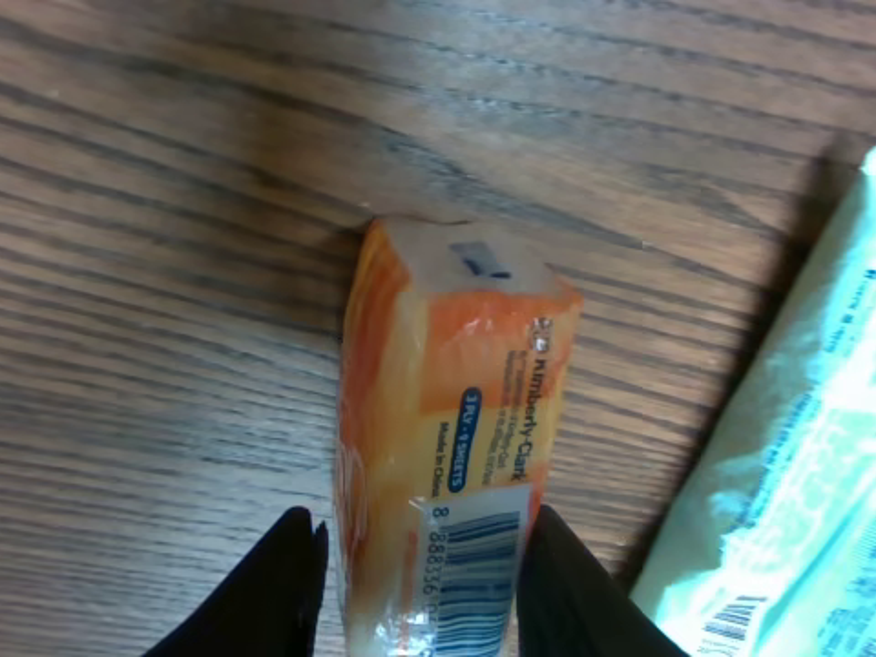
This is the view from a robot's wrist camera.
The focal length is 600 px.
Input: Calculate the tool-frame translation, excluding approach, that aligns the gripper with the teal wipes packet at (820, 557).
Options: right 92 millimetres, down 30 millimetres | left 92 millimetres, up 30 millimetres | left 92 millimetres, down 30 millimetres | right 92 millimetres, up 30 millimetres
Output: right 92 millimetres, down 30 millimetres
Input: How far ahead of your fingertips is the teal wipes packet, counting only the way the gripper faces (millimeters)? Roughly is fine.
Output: 24 millimetres.
